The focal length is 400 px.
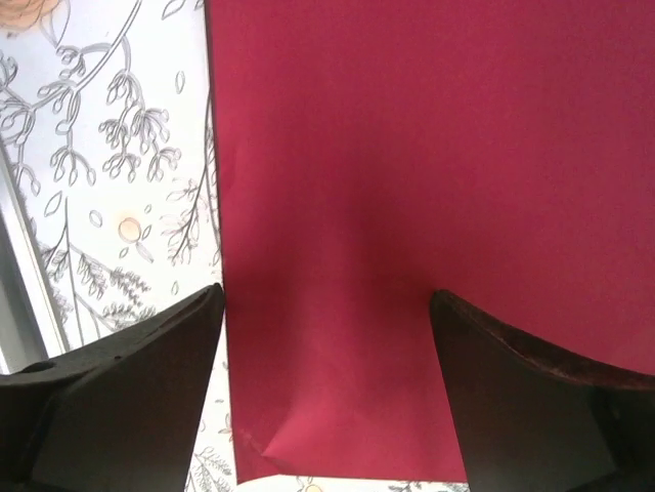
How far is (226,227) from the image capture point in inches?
5.97

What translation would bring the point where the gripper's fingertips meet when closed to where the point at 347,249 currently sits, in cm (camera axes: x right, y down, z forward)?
(0.8, -1.7, 0.2)

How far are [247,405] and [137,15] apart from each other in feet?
0.501

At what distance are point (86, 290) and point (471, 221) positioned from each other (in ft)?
0.501

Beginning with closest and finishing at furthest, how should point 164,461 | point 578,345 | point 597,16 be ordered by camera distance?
1. point 164,461
2. point 597,16
3. point 578,345

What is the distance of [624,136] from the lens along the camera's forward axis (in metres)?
0.138

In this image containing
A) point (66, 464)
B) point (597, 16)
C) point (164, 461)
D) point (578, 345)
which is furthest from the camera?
point (578, 345)

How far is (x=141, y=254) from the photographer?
0.156 meters

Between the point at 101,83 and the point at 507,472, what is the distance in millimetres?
171

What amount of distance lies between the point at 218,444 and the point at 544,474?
0.460 ft

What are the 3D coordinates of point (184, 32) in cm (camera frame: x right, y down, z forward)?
(-5.0, -7.3, 13.8)

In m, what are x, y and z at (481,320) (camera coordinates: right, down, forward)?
(0.041, 0.020, 0.108)

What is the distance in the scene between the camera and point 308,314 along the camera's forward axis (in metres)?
0.158

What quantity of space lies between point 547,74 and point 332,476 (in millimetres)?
178

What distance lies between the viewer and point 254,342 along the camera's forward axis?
0.530 feet

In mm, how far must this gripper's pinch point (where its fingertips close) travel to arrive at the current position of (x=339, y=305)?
10

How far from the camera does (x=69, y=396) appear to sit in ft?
0.205

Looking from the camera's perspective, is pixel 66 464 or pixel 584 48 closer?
pixel 66 464

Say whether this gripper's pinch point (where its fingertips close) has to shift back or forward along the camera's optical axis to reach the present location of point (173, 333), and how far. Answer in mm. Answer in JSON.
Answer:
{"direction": "back", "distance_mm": 46}

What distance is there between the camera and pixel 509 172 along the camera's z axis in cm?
14.2

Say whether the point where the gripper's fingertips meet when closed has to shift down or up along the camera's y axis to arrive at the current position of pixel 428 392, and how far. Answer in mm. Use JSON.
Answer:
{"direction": "down", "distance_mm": 40}

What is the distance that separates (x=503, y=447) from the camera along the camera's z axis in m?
0.087

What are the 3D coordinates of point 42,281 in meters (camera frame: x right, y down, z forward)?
(-0.116, 0.015, 0.161)

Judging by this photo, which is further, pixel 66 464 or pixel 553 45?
pixel 553 45

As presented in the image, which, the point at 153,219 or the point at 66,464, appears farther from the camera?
the point at 153,219

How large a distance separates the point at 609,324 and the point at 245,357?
0.142 m

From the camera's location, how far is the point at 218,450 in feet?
0.569
